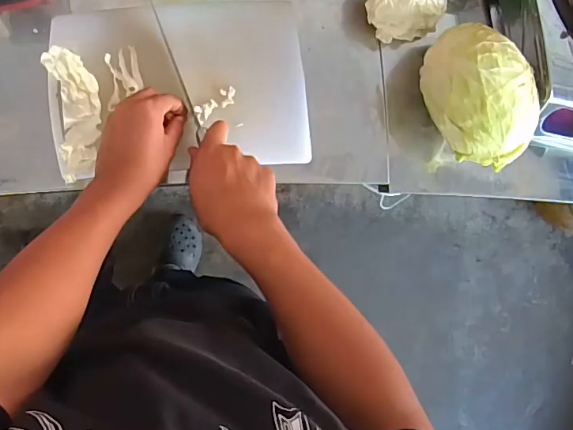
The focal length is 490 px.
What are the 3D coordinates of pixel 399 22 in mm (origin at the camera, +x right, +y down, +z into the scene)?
(154, -241, 573)

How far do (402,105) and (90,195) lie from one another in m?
0.44

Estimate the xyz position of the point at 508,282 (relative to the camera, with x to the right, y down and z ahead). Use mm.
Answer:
(814, 209, 1609)

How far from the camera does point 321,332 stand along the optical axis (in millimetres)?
413

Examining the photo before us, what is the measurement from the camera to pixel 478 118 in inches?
21.10

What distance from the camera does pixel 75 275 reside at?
364 millimetres

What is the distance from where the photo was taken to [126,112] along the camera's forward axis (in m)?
0.46

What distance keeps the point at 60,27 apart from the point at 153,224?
838 millimetres

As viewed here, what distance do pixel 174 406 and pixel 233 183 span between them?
0.817ft

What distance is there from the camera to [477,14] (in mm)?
708

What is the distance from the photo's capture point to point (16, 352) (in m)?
0.28

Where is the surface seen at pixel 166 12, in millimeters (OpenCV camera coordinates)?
(-130, -247, 538)

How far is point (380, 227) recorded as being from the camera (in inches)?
58.05

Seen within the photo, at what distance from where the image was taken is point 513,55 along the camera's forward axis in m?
0.55

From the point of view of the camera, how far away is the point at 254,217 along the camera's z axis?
1.505 feet
